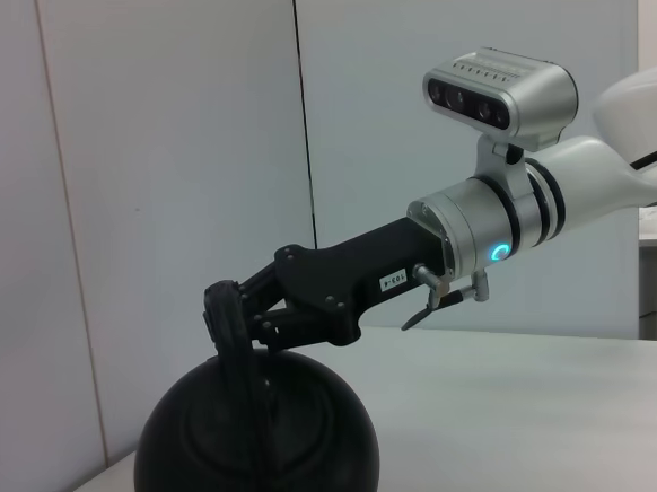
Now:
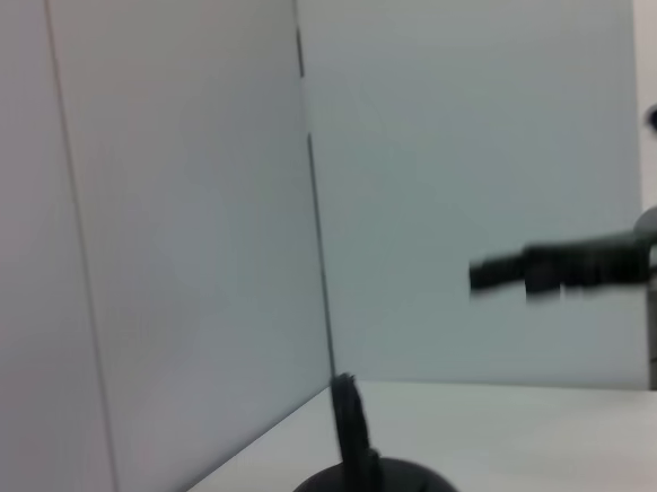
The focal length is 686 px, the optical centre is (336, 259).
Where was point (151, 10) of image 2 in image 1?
out of view
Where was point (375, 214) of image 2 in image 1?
[369, 157]
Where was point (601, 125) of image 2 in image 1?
[604, 68]
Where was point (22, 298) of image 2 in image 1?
[0, 224]
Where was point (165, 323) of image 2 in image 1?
[150, 258]
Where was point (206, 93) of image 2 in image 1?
[195, 20]
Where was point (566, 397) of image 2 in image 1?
[554, 345]
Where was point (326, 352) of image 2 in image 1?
hidden
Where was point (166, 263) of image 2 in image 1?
[152, 197]
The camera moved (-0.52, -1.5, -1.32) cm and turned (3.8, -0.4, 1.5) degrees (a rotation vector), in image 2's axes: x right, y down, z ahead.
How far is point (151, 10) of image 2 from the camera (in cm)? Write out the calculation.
In image 1: out of view, so can't triangulate
Depth ≈ 64.8 cm
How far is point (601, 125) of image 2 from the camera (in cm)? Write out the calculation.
In image 1: (604, 68)
Lens distortion: small
Corrected for the turn = (604, 68) rotated by (-3.8, 0.4, -1.5) degrees = (601, 109)
Parallax in y = 109 - 125 = -16 px
Pixels from centre = 109 - 259 = -150 px
Depth = (focal length * move down - pixels from centre * move ahead) / parallax = (686 * (-1.5) - (-150) * (-1.32)) / (-16) = (-1029 - 198) / (-16) = -1227 / (-16) = 76.7 cm
